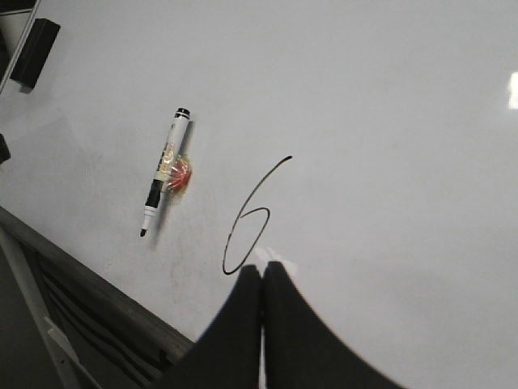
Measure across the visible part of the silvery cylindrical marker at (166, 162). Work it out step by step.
Real size ≈ 13.8 cm
Edge pixels: (142, 235), (185, 109)
Size in the image = √((185 - 142)² + (235 - 109)²) = 133 px
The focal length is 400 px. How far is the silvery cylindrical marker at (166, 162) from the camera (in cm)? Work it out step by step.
Depth = focal length × real size / size in the image = 400 × 13.8 / 133 = 41.5 cm
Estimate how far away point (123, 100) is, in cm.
53.1
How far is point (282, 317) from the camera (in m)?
0.084
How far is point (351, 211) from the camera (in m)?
0.298
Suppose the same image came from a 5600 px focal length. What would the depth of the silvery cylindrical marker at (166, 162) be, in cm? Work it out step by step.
Depth = focal length × real size / size in the image = 5600 × 13.8 / 133 = 581.1 cm
